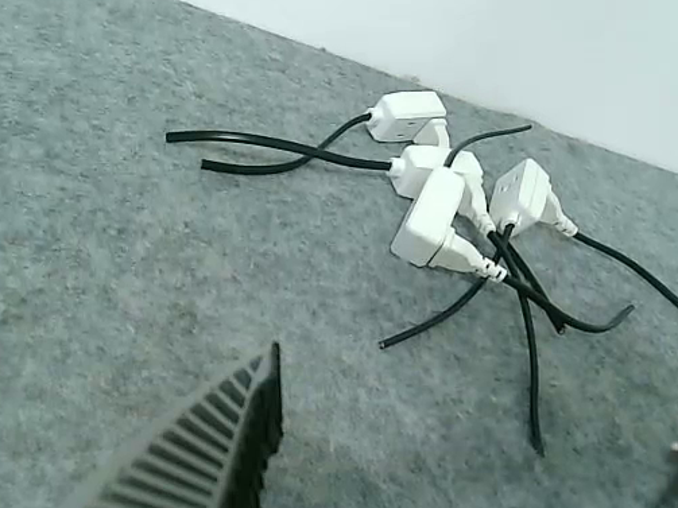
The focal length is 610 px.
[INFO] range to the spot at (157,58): 35.2 cm
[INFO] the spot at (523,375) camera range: 29.9 cm
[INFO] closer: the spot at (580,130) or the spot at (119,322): the spot at (119,322)
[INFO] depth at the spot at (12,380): 19.5 cm
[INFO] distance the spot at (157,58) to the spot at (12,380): 21.9 cm
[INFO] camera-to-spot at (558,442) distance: 27.8 cm
